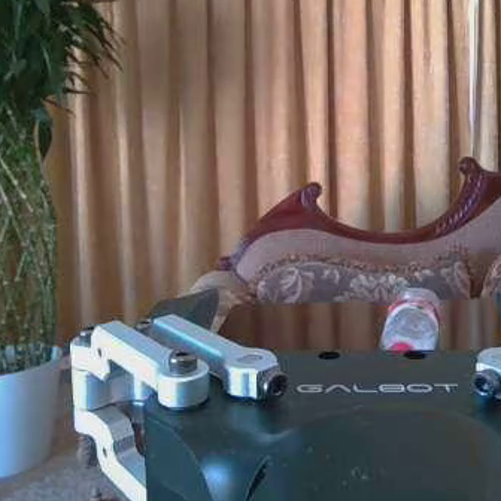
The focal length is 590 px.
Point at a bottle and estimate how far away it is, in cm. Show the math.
Location: (410, 321)
Endpoints: (385, 320), (440, 320)
Apparent size = 440 - 385 = 55 px
Physical size ~ 6.7 cm
Distance = focal length * physical size / apparent size = 590 * 6.7 / 55 = 71.9 cm
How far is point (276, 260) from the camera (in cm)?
194.7
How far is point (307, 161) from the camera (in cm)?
262.5
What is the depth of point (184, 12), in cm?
257.3
